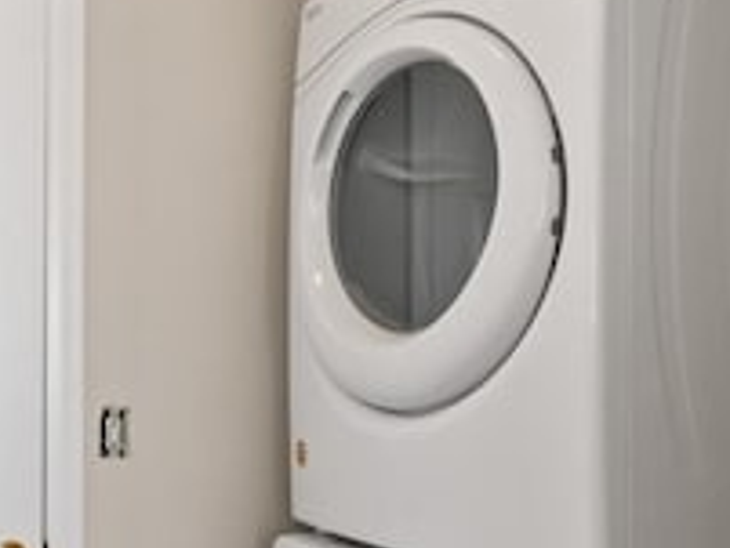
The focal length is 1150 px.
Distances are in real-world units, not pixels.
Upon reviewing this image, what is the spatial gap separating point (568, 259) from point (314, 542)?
649mm

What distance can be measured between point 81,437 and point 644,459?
0.86 m

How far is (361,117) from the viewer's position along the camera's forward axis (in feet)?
5.90

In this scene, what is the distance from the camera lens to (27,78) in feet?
5.84

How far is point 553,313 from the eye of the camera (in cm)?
139

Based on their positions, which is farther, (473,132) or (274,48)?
(274,48)

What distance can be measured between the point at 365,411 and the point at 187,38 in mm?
730

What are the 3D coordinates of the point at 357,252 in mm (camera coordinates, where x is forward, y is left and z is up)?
(1771, 19, 29)

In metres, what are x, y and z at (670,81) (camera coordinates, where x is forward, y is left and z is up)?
(1.46, -0.33, 0.21)

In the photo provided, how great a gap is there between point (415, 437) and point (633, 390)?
0.99 feet

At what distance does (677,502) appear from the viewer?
1.41m

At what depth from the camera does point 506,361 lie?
1442mm

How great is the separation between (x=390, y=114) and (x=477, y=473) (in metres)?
0.58

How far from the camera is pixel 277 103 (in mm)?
2062

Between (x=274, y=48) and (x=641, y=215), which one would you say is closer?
(x=641, y=215)

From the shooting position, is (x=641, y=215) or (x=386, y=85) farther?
(x=386, y=85)

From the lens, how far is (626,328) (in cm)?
138

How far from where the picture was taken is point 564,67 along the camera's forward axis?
1.42 meters

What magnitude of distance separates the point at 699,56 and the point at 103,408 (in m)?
0.97

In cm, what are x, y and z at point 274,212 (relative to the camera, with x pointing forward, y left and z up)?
(204, 17, 10)

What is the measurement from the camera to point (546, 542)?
54.1 inches
